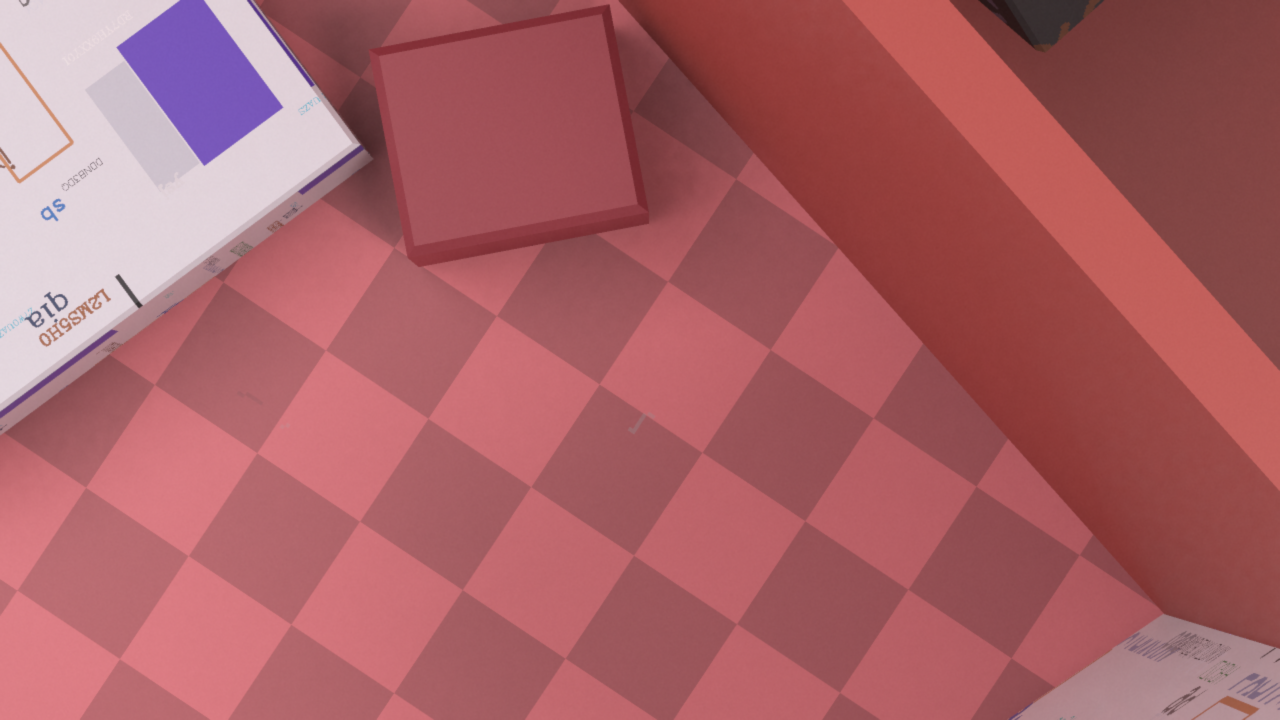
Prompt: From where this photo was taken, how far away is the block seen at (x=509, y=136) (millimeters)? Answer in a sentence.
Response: In camera coordinates, the block seen at (x=509, y=136) has a depth of 560 mm.

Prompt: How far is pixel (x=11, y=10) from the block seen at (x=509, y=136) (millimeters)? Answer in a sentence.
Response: The 3D distance between pixel (x=11, y=10) and the block seen at (x=509, y=136) comes to 76 mm.

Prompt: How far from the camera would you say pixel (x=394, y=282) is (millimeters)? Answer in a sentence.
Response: The estimated depth of pixel (x=394, y=282) from the camera is 590 mm.

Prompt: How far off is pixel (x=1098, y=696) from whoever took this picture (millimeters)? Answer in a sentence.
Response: From the look of it, pixel (x=1098, y=696) is 545 mm from the camera.

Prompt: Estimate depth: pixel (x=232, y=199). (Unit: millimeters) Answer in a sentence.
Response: From the look of it, pixel (x=232, y=199) is 562 mm from the camera.

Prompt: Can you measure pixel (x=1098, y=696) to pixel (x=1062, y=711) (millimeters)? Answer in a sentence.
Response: Pixel (x=1098, y=696) and pixel (x=1062, y=711) are 11 mm apart.

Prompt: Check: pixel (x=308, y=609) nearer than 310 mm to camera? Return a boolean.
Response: false

